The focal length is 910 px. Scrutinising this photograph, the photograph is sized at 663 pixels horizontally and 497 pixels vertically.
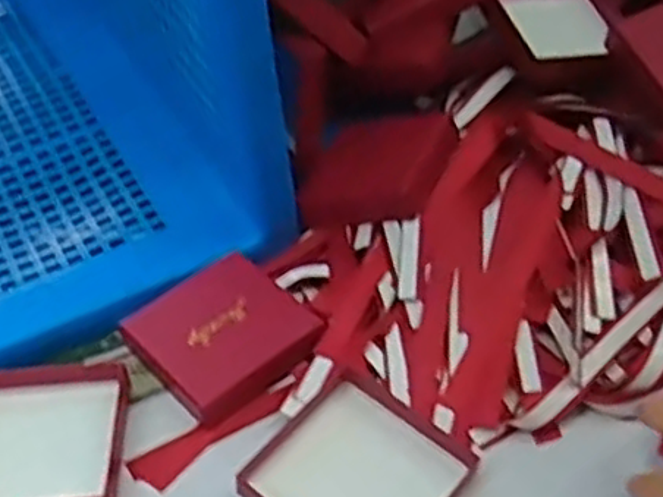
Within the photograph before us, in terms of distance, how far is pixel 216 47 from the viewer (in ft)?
1.76

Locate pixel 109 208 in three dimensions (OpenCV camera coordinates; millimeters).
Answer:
(-157, -28, 648)

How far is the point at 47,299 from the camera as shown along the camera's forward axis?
58.7cm

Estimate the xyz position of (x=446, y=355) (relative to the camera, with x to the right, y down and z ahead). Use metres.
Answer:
(0.068, 0.063, 0.530)

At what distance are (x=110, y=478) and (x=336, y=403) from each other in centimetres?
12.6

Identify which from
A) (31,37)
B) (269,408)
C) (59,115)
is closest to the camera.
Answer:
(269,408)

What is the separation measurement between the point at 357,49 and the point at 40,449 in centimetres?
32.9

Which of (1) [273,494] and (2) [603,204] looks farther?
(2) [603,204]

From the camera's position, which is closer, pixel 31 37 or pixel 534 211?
pixel 534 211

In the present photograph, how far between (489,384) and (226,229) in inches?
8.22

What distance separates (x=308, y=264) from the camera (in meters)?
0.59

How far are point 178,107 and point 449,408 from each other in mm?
336

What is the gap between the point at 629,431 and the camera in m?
0.49

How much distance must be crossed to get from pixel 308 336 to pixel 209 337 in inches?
2.31

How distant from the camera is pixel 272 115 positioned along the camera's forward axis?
1.807 feet

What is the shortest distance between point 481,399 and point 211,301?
17.4 cm

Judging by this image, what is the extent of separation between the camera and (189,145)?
675mm

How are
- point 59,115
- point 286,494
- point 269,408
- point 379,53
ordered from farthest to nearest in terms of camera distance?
point 59,115 > point 379,53 > point 269,408 > point 286,494

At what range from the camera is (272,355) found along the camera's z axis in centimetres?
52.6

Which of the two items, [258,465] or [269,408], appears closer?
[258,465]

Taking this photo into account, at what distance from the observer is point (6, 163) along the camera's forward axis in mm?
697

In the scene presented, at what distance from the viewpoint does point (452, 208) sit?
572 mm

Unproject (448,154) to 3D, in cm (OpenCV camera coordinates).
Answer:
(7.7, -6.2, 60.2)
